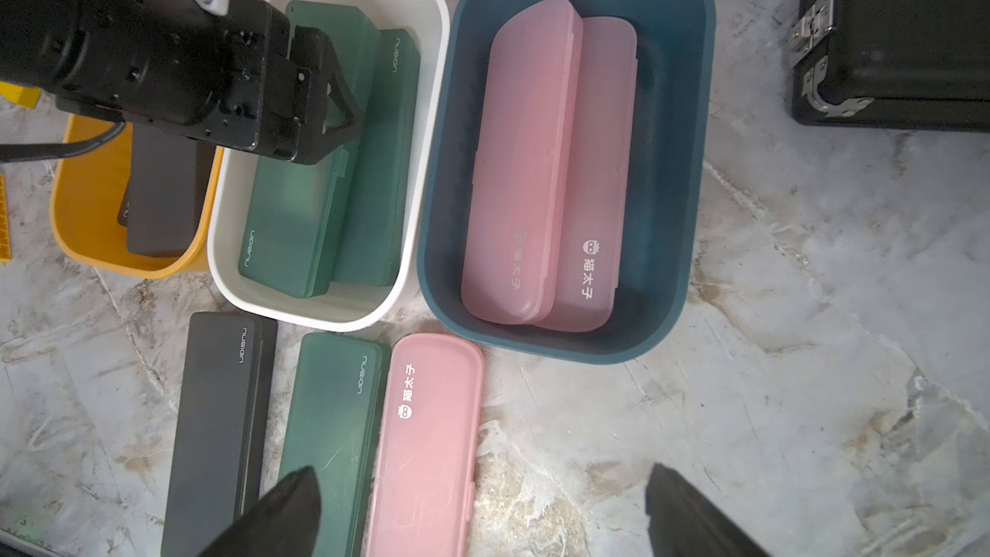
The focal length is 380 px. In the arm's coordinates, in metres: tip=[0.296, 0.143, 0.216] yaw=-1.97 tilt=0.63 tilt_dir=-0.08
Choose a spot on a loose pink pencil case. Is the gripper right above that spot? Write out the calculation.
Loose pink pencil case: at (426, 477)
Where the gripper would land: (546, 381)
Gap right in the picture ≈ -0.089 m
Gap up in the picture ≈ -0.067 m
Picture right, in the arm's axes = (cos(yaw), sin(yaw)) = (cos(-1.97), sin(-1.97)) = (-0.389, -0.921)
Picture up, in the arm's axes = (-sin(yaw), cos(yaw)) = (0.921, -0.389)
Move = gap right × picture right + gap up × picture up = -0.089 × (-0.389, -0.921) + (-0.067) × (0.921, -0.389) = (-0.027, 0.108) m
New position = tip + move = (0.296, 0.143) + (-0.027, 0.108) = (0.269, 0.251) m
Length of the move = √((-0.027)² + 0.108²) = 0.111 m
Lined up (within 0.02 m)? 0.111 ≥ 0.02, so no
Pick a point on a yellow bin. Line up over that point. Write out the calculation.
Yellow bin: at (88, 217)
Where the gripper would land: (546, 381)
Gap right in the picture ≈ -0.393 m
Gap up in the picture ≈ 0.125 m
Picture right, in the arm's axes = (cos(yaw), sin(yaw)) = (cos(-1.97), sin(-1.97)) = (-0.389, -0.921)
Picture up, in the arm's axes = (-sin(yaw), cos(yaw)) = (0.921, -0.389)
Move = gap right × picture right + gap up × picture up = -0.393 × (-0.389, -0.921) + 0.125 × (0.921, -0.389) = (0.268, 0.313) m
New position = tip + move = (0.296, 0.143) + (0.268, 0.313) = (0.564, 0.456) m
Length of the move = √(0.268² + 0.313²) = 0.412 m
Lined up to begin with (within 0.02 m)? 0.412 ≥ 0.02, so no
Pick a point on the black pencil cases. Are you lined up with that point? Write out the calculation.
Black pencil cases: at (162, 200)
Where the gripper would land: (546, 381)
Gap right in the picture ≈ -0.305 m
Gap up in the picture ≈ 0.132 m
Picture right, in the arm's axes = (cos(yaw), sin(yaw)) = (cos(-1.97), sin(-1.97)) = (-0.389, -0.921)
Picture up, in the arm's axes = (-sin(yaw), cos(yaw)) = (0.921, -0.389)
Move = gap right × picture right + gap up × picture up = -0.305 × (-0.389, -0.921) + 0.132 × (0.921, -0.389) = (0.240, 0.230) m
New position = tip + move = (0.296, 0.143) + (0.240, 0.230) = (0.536, 0.373) m
Length of the move = √(0.240² + 0.230²) = 0.332 m
Lined up (within 0.02 m)? 0.332 ≥ 0.02, so no
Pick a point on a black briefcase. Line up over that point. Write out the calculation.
Black briefcase: at (921, 34)
Where the gripper would land: (546, 381)
Gap right in the picture ≈ 0.207 m
Gap up in the picture ≈ 0.185 m
Picture right, in the arm's axes = (cos(yaw), sin(yaw)) = (cos(-1.97), sin(-1.97)) = (-0.389, -0.921)
Picture up, in the arm's axes = (-sin(yaw), cos(yaw)) = (0.921, -0.389)
Move = gap right × picture right + gap up × picture up = 0.207 × (-0.389, -0.921) + 0.185 × (0.921, -0.389) = (0.090, -0.263) m
New position = tip + move = (0.296, 0.143) + (0.090, -0.263) = (0.386, -0.120) m
Length of the move = √(0.090² + (-0.263)²) = 0.278 m
Lined up to begin with (within 0.02 m)? 0.278 ≥ 0.02, so no
